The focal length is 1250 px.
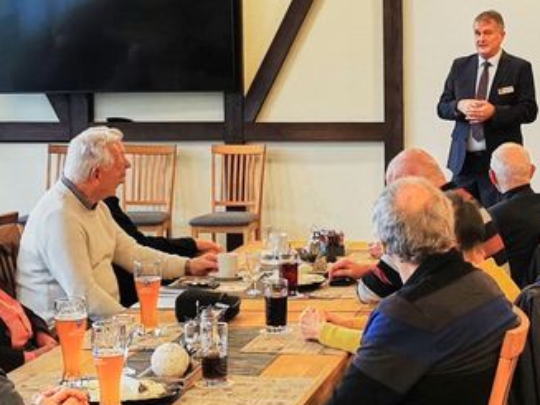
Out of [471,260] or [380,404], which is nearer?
[380,404]

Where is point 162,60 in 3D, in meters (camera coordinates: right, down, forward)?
(-0.72, -0.97, 8.82)

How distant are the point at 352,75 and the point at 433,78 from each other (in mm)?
570

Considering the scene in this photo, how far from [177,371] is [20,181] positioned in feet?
21.7

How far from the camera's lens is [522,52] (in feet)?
27.6

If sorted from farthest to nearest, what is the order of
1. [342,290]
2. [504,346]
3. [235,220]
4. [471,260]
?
[235,220] > [342,290] > [471,260] > [504,346]

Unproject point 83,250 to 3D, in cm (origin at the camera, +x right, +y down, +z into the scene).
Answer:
(-61, 16, 423)

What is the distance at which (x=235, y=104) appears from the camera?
29.2ft

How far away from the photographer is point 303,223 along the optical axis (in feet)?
29.4

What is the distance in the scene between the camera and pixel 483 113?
21.5 feet

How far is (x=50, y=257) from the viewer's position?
423cm

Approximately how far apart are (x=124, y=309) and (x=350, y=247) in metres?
1.52

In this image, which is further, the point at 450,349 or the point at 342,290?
the point at 342,290

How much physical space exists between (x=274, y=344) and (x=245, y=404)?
24.5 inches

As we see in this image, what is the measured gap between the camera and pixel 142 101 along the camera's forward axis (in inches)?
357

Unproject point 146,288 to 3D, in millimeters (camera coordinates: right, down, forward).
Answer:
(-340, 240, 3538)

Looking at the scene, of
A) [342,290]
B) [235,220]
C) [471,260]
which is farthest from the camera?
[235,220]

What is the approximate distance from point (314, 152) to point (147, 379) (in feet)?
20.1

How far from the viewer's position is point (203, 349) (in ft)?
9.54

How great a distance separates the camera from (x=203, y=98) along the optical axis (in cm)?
900

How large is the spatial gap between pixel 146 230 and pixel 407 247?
5.88 m

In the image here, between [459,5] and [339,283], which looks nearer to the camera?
[339,283]

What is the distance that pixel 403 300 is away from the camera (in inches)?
103
